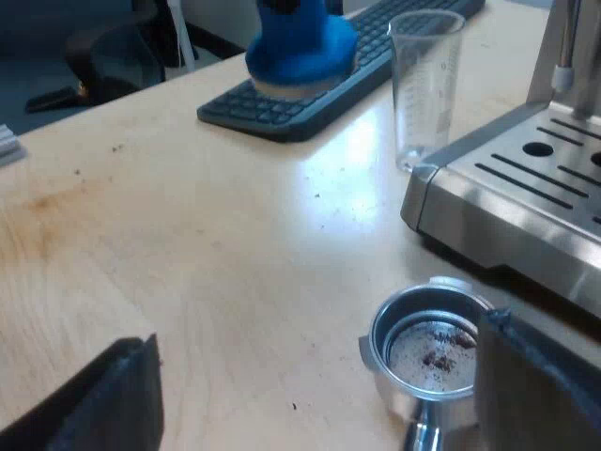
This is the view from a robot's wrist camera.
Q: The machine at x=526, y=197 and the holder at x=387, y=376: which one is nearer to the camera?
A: the holder
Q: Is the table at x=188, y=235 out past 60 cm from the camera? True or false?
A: false
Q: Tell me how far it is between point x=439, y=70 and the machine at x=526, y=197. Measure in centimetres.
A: approx. 12 cm
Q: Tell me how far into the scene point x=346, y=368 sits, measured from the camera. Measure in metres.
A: approx. 0.32 m
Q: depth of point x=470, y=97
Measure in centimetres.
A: approx. 56 cm
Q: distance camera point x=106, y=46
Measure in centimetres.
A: approx. 99 cm
